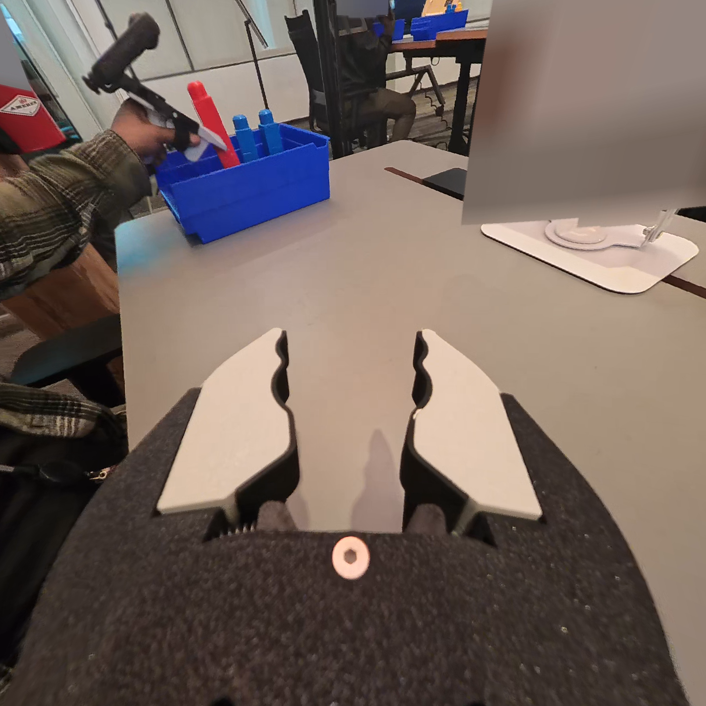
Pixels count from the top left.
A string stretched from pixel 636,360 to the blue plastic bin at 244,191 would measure 576 mm.
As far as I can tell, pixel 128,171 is 442 mm from the camera.
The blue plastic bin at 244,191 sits 502 mm from the camera.
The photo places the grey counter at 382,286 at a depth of 394 mm.
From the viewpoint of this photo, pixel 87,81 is 423 mm away.
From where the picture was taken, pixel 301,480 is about 236 mm away.
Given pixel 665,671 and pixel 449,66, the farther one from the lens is pixel 449,66.
